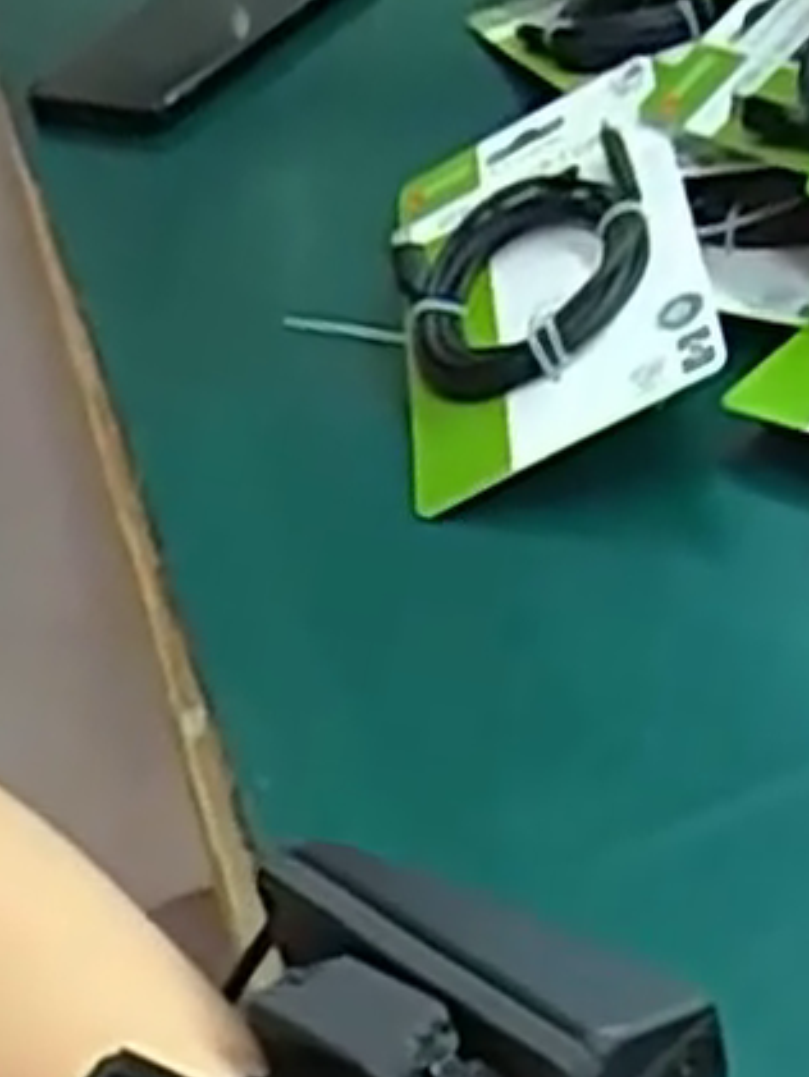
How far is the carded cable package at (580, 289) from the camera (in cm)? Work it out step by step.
Endpoints: (649, 60), (425, 518)
Real span ~ 15.8 cm
Apparent span = sqrt((649 - 425)**2 + (518 - 60)**2) = 510 px
Focal length ~ 1880 px
Distance = focal length * real span / apparent span = 1880 * 15.8 / 510 = 58.2 cm
